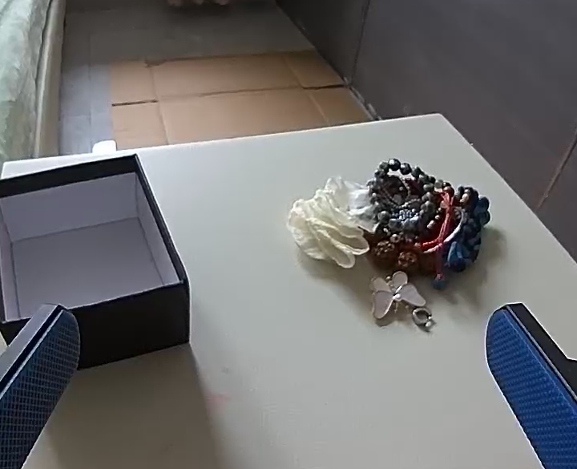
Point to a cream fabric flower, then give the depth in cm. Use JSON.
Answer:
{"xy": [328, 228], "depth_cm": 34.9}

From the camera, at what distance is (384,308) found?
32.6 centimetres

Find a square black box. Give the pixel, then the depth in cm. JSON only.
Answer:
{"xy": [88, 248], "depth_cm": 32.4}

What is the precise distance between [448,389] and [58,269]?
0.263 metres

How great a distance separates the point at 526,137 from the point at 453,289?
59.9cm

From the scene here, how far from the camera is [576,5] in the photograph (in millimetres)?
629

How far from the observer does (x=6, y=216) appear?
0.296 m

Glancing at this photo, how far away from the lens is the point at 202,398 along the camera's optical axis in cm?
26.7

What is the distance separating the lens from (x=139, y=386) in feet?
0.869

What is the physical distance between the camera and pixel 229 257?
0.343 m

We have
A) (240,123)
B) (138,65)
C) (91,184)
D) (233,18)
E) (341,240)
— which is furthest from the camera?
(233,18)

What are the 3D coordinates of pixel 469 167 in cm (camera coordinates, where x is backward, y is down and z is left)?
(-44.5, -6.0, -17.2)

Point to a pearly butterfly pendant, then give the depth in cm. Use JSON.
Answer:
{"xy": [393, 297], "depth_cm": 33.1}

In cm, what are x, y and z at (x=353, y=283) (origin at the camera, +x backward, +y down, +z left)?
(-34.1, 3.4, -4.5)

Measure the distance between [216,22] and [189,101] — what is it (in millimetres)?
537

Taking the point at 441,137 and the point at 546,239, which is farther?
the point at 441,137

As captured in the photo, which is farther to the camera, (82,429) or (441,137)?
(441,137)

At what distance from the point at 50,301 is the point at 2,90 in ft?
1.019

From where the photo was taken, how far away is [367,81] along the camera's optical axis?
130.0 cm

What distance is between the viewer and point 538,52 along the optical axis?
2.404 ft
